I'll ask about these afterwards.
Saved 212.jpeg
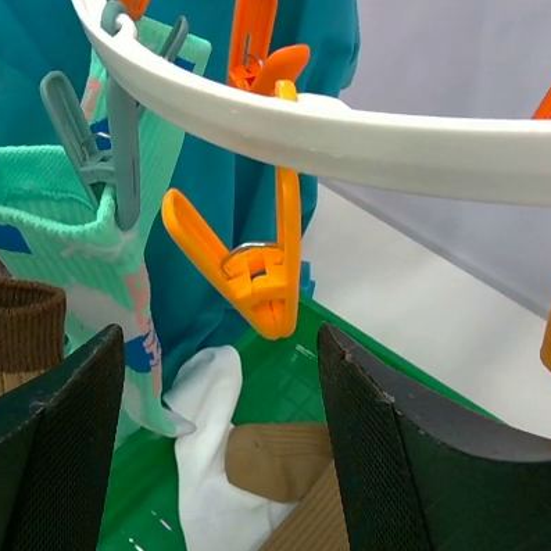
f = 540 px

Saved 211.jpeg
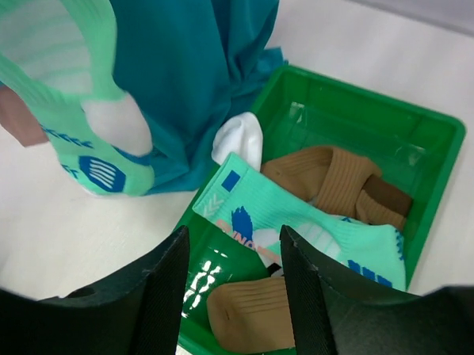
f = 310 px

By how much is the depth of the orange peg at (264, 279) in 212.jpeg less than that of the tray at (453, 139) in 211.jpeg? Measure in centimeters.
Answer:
20.5
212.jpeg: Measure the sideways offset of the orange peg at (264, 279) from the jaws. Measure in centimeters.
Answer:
right: 1.2
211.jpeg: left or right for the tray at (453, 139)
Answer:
right
